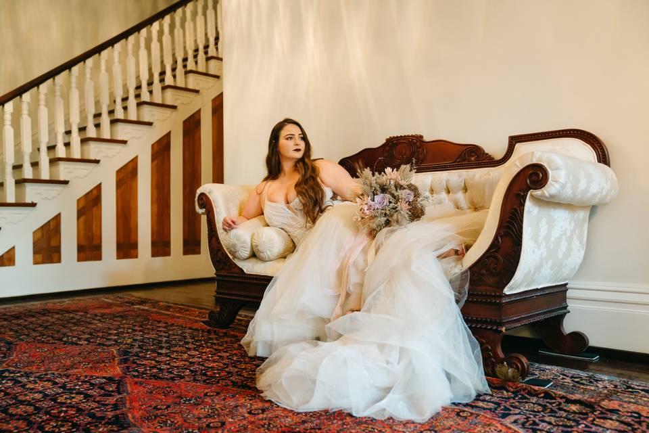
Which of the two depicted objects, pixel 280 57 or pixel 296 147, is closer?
pixel 296 147

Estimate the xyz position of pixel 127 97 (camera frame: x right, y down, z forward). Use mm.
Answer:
(-2416, -1463, 6449)

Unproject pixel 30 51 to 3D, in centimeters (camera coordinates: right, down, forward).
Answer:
(-332, -186, 593)

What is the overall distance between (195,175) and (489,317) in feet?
14.8

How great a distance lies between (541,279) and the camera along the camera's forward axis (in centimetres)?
220

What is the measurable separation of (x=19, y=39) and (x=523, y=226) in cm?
603

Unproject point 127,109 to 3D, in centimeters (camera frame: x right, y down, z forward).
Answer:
(-216, -117, 575)

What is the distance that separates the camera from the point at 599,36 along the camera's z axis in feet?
8.46

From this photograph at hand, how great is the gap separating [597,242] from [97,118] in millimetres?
5319

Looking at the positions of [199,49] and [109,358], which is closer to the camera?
[109,358]

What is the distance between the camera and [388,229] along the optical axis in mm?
2271

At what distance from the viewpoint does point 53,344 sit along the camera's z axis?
2734mm

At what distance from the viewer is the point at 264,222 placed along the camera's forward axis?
3172 mm

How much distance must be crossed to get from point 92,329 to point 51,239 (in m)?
2.06

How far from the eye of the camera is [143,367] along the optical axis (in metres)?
2.24

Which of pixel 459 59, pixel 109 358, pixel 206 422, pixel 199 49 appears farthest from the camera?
pixel 199 49

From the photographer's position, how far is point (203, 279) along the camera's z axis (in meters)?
6.03

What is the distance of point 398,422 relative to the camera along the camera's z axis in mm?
1550

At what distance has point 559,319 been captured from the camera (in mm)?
2506

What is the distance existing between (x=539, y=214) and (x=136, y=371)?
1738 mm

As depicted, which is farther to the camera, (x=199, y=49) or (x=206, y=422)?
(x=199, y=49)

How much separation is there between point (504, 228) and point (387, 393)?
0.78 metres

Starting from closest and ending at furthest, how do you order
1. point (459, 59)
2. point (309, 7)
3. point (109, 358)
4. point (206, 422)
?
point (206, 422)
point (109, 358)
point (459, 59)
point (309, 7)
